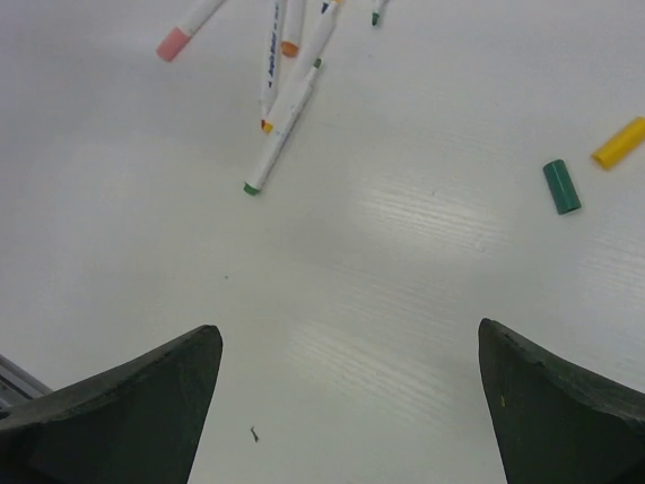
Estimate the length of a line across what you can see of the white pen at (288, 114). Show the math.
Real size ≈ 11.0 cm
Edge pixels: (248, 193), (318, 59)
Apparent size = sqrt((318 - 248)^2 + (193 - 59)^2) = 151 px
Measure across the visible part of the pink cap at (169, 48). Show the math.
Real size ≈ 2.9 cm
Edge pixels: (161, 58), (182, 33)
Apparent size = sqrt((182 - 161)^2 + (58 - 33)^2) = 33 px
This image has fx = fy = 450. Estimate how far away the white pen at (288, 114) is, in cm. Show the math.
Distance from the camera = focal length * real size / apparent size = 450 * 11.0 / 151 = 32.8 cm
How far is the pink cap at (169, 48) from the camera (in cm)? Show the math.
Distance from the camera = focal length * real size / apparent size = 450 * 2.9 / 33 = 39.5 cm
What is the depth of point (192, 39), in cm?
37.8
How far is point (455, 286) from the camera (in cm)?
28.0
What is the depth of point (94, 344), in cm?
41.9
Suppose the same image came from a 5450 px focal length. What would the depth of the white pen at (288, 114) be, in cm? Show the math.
Distance from the camera = focal length * real size / apparent size = 5450 * 11.0 / 151 = 397.0 cm
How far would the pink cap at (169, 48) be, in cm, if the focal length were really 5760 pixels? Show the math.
Distance from the camera = focal length * real size / apparent size = 5760 * 2.9 / 33 = 506.2 cm
